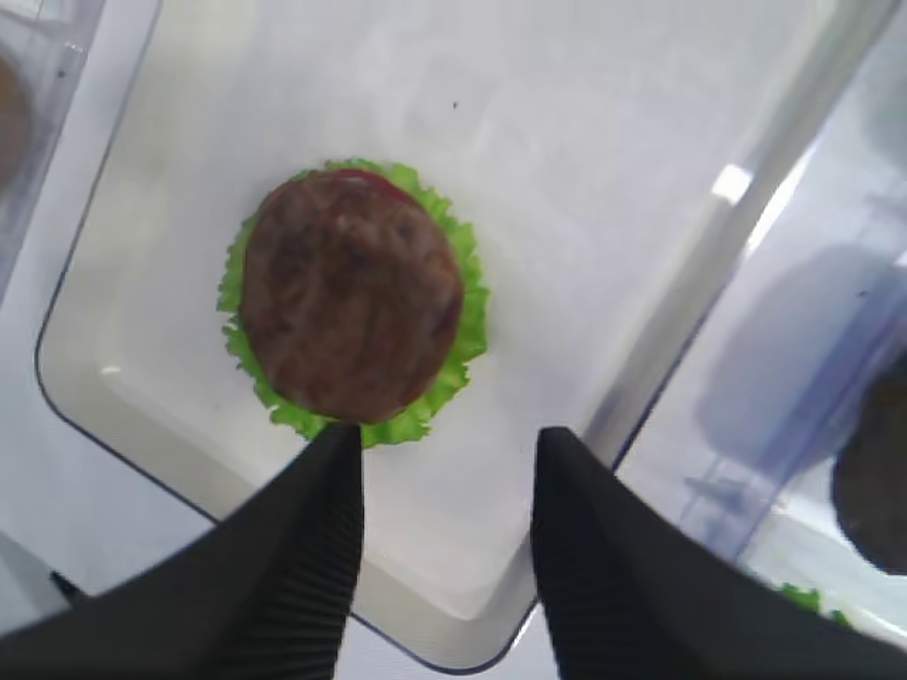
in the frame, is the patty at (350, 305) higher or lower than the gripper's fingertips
higher

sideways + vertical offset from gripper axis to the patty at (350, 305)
4.0 centimetres to the left, 2.5 centimetres down

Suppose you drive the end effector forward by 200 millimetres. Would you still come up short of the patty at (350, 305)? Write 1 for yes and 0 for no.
0

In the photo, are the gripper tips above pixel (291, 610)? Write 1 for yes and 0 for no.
1

